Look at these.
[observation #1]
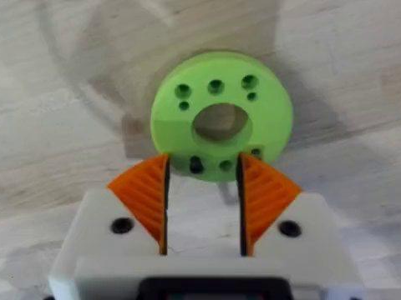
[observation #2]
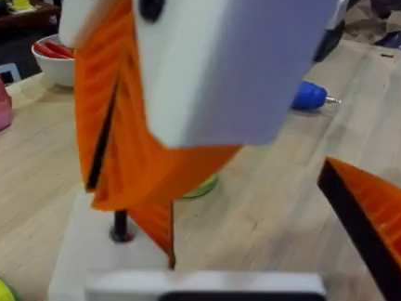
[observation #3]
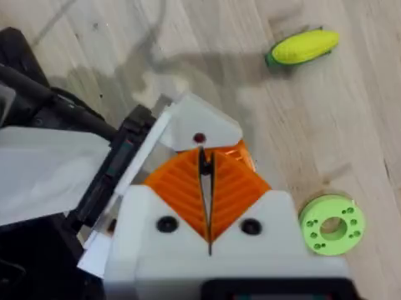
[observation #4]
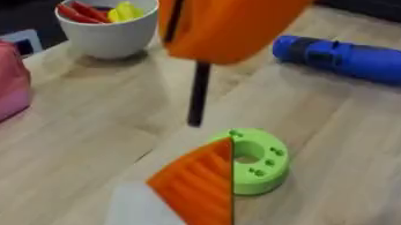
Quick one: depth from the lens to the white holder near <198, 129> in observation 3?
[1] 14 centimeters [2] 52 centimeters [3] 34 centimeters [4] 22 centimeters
[4]
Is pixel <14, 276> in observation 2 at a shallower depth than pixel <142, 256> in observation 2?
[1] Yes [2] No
[2]
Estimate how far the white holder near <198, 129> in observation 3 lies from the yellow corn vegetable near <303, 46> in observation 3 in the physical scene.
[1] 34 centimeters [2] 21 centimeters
[2]
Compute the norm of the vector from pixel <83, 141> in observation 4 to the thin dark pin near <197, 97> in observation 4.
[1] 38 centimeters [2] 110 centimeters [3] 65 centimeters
[1]
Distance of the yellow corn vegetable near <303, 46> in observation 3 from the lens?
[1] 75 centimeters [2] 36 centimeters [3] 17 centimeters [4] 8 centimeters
[2]
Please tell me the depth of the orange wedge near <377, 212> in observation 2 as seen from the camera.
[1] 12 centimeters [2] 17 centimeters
[1]
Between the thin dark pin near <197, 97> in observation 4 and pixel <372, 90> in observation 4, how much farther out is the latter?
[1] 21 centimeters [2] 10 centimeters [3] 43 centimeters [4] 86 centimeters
[3]
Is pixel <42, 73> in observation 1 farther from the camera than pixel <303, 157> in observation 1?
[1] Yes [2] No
[2]
